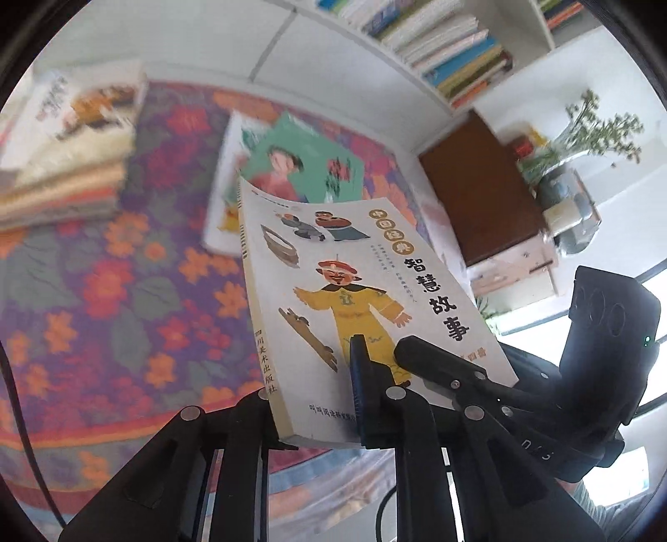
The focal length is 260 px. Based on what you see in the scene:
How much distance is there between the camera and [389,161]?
1.623 ft

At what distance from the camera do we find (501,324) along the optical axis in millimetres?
1576

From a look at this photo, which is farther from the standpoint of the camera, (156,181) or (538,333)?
(538,333)

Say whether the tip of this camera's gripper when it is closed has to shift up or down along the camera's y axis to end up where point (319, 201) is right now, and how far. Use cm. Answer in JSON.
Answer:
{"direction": "up", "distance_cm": 12.9}

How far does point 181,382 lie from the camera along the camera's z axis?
6.25 inches

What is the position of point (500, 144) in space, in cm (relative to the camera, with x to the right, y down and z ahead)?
(41.3, -32.6, 46.2)

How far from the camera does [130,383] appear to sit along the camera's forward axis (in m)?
0.133

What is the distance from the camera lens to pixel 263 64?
0.332 metres

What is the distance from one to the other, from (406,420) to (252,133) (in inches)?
13.45

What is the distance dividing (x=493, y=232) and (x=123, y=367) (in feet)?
2.197

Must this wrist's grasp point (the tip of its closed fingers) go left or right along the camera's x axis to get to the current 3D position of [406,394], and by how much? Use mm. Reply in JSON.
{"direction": "right", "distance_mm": 26}

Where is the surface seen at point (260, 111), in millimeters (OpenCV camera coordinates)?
(-107, -255, 323)

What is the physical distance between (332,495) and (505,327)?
6.173 feet

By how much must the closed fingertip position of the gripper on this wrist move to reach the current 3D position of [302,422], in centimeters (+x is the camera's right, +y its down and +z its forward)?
(-0.9, 1.1, -6.0)

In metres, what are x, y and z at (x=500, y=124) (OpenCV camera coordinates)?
(0.515, -0.466, 0.548)

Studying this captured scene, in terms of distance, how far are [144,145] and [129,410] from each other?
255 millimetres

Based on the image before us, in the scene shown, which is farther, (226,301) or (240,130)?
(240,130)

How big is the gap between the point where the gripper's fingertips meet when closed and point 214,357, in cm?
11.0

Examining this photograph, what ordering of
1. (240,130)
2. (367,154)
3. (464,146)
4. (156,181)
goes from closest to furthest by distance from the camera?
(156,181) → (240,130) → (367,154) → (464,146)

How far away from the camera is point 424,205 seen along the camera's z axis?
52.4cm

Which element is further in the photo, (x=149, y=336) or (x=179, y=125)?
(x=179, y=125)

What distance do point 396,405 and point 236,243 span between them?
0.659 ft

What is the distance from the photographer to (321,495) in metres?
0.184

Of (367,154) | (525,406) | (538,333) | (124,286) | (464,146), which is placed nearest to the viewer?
(525,406)

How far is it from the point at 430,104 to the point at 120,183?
2.096 ft

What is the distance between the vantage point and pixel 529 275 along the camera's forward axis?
1.079m

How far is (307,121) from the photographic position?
379 mm
